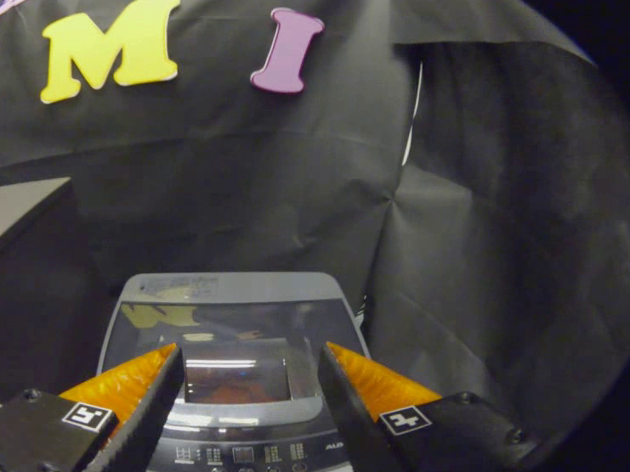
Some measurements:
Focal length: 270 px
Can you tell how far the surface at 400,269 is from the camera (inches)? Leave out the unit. 29.8
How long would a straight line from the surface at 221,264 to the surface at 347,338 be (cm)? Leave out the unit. 53.0
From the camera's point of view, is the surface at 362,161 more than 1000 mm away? no
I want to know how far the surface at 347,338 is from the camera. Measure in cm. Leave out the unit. 39.5
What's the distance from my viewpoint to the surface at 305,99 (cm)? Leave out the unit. 59.2
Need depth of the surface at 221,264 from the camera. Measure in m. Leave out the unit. 0.796
